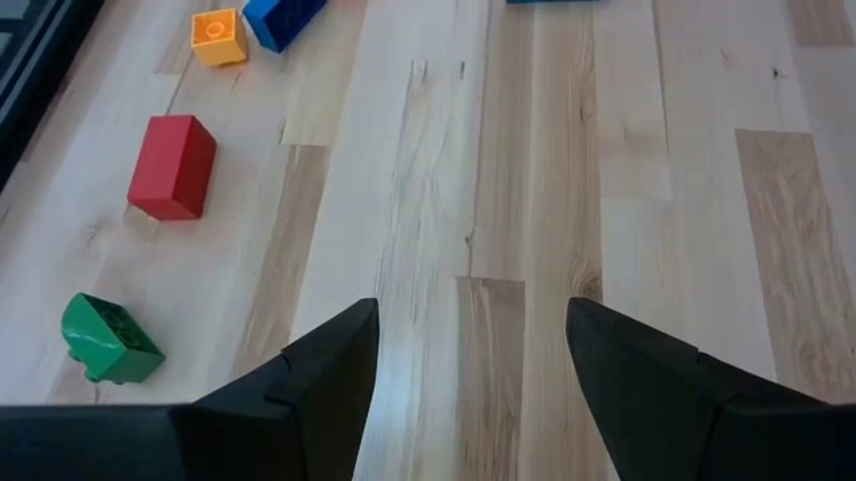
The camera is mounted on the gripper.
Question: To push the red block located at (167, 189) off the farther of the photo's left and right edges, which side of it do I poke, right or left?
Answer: left

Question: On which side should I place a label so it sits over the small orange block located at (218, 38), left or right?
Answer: left

